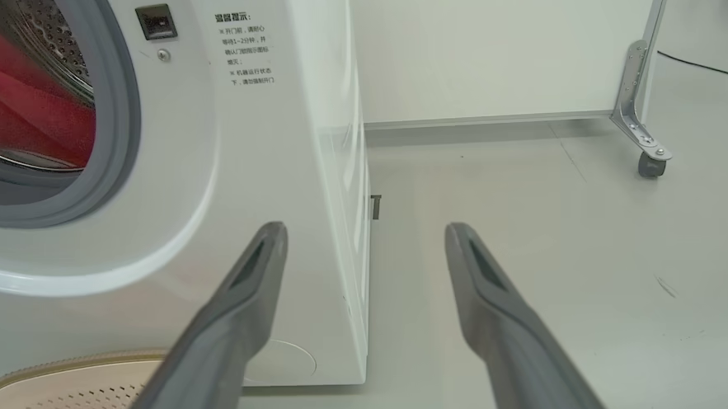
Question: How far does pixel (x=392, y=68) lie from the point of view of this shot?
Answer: 89.2 centimetres

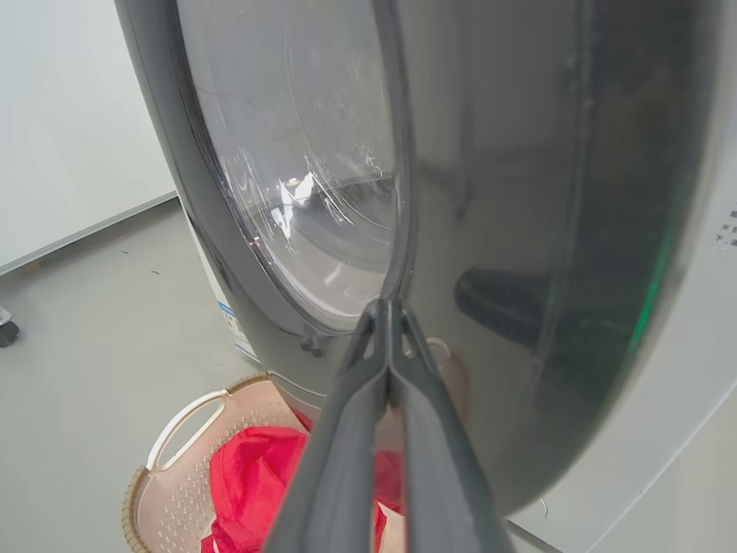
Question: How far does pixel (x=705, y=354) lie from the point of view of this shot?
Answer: 20.8 centimetres

